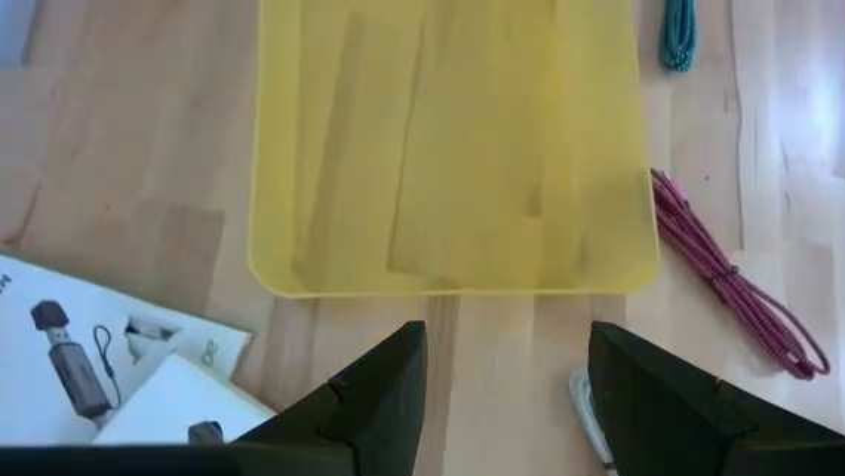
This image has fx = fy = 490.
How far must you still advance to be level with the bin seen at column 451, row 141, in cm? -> I'd say 20.1 centimeters.
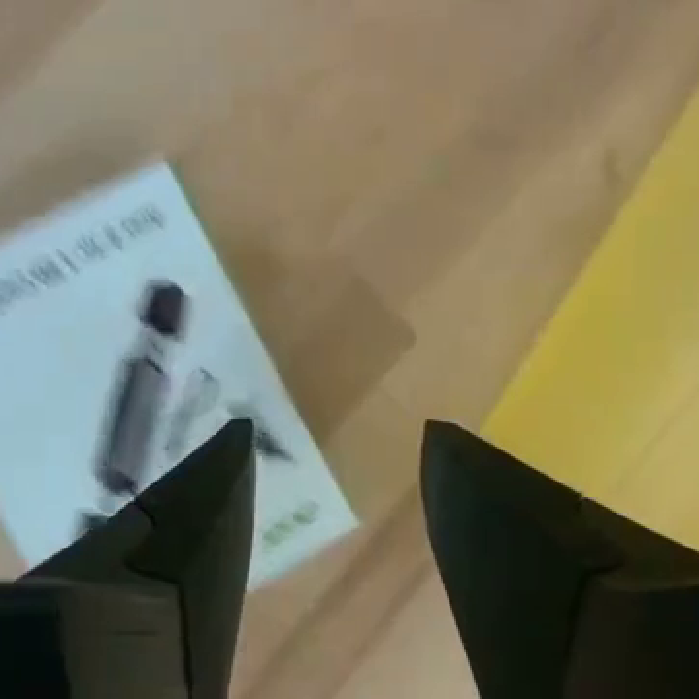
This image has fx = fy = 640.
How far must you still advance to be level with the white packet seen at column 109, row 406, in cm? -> I'd say 5.7 centimeters.
